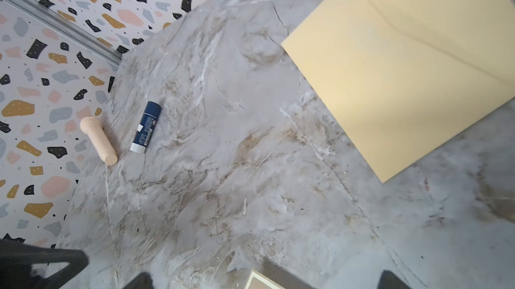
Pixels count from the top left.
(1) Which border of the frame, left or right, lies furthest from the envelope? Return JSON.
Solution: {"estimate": "left"}
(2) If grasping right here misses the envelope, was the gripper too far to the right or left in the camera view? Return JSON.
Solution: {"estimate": "left"}
